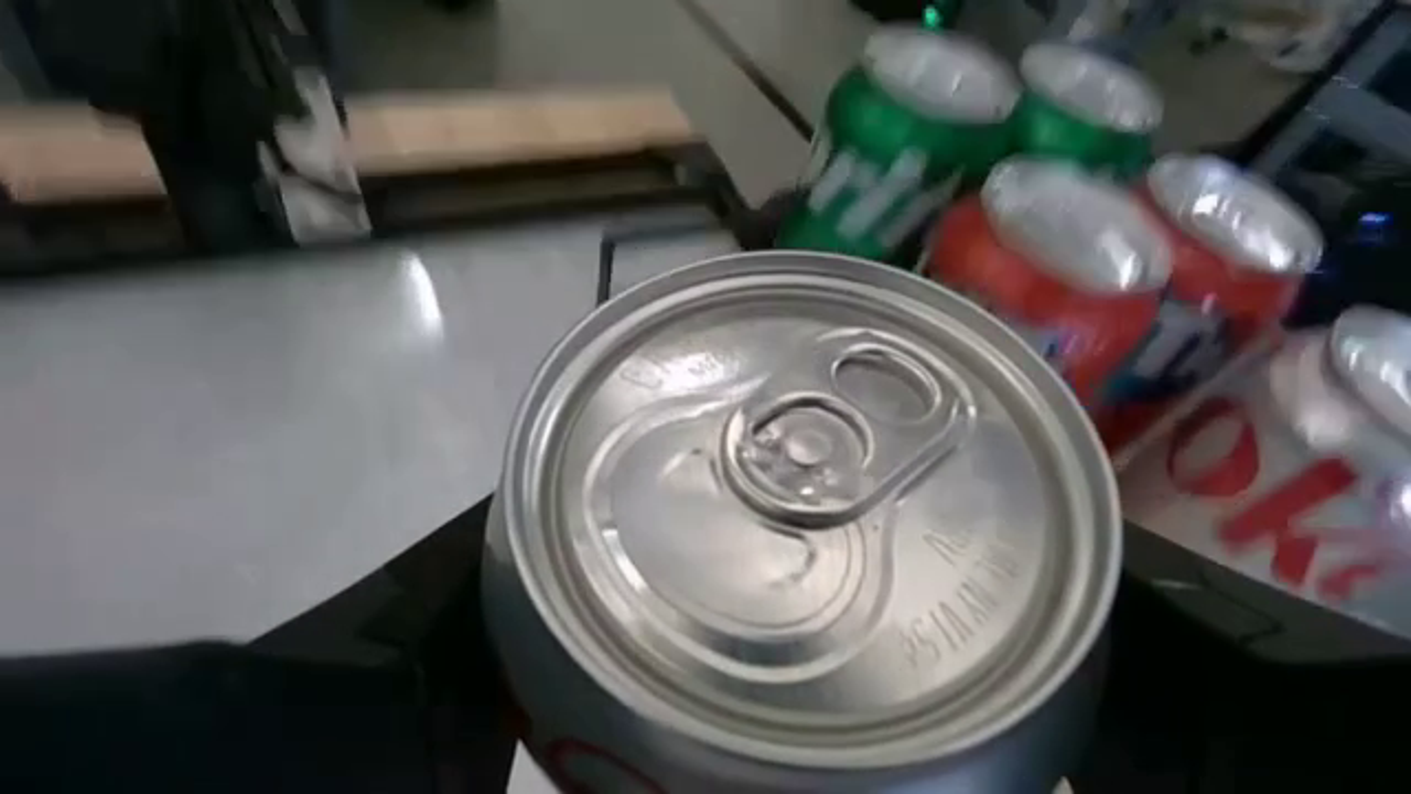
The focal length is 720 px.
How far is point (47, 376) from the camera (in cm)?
39.4
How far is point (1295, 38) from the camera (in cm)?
340.2
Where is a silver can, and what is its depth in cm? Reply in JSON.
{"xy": [1266, 486], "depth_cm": 20.3}
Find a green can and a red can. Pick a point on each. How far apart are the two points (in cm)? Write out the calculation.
Green can: at (1090, 102), depth ≈ 25.7 cm
Red can: at (1050, 252), depth ≈ 18.9 cm
Difference in the image plane ≈ 8.4 cm
Depth difference = 25.7 - 18.9 = 6.8 cm
Distance = √(difference in the image plane² + depth difference²) = √(8.4² + 6.8²) = 10.8 cm
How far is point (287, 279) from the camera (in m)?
0.47
